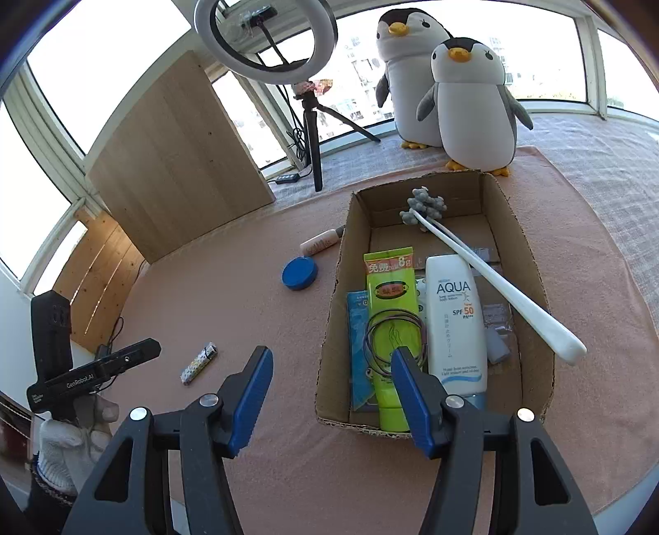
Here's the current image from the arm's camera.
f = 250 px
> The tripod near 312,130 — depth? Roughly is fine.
0.41 metres.
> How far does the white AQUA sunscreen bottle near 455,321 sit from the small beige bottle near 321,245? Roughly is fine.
0.22 metres.
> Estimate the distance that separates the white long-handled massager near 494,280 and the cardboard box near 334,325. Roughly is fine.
0.13 metres.
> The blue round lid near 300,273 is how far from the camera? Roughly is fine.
0.33 metres.
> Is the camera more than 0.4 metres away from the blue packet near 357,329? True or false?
False.
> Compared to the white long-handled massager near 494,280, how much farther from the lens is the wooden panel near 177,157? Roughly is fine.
0.29 metres.
